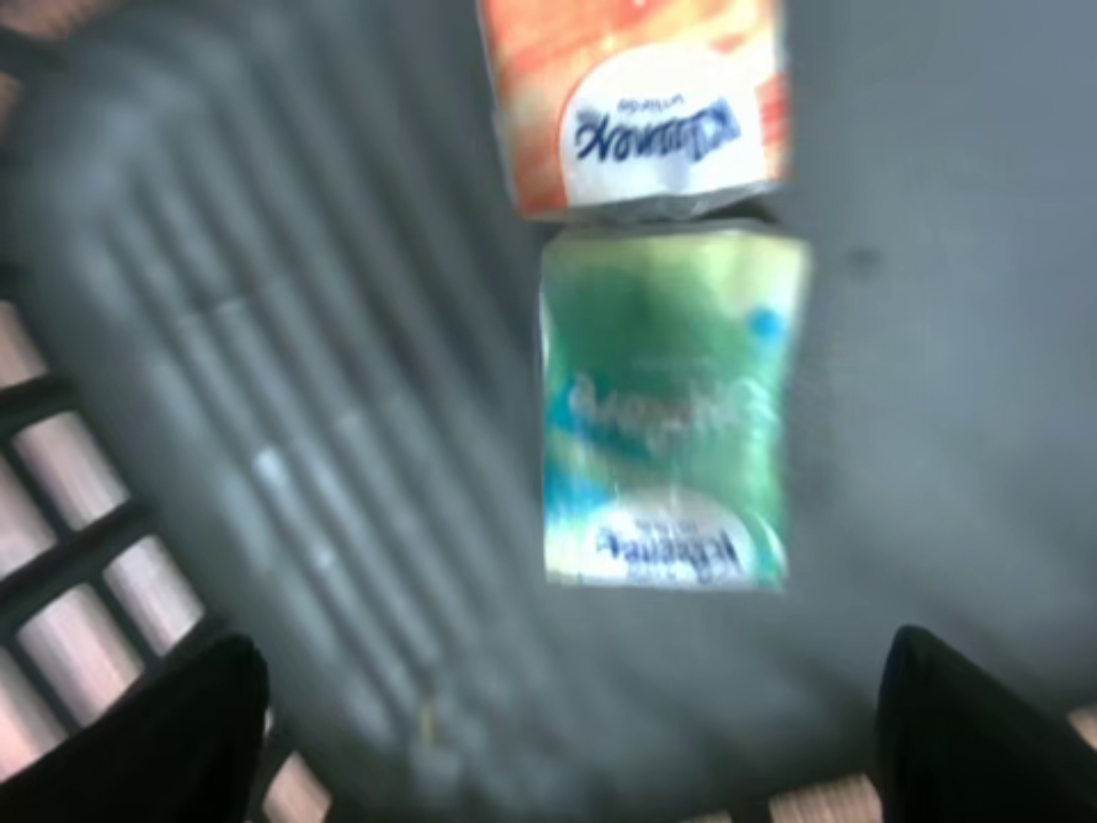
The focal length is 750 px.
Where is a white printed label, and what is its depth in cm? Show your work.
Pixel: (663, 115)
Edge pixels: (561, 131), (759, 110)
Apparent size = √((759 - 561)² + (131 - 110)²) = 199 px
Real size ≈ 3.5 cm
Depth = focal length · real size / apparent size = 750 · 3.5 / 199 = 13.2 cm
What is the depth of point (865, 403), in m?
0.17
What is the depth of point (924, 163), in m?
0.15
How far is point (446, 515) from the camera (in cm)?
19.3
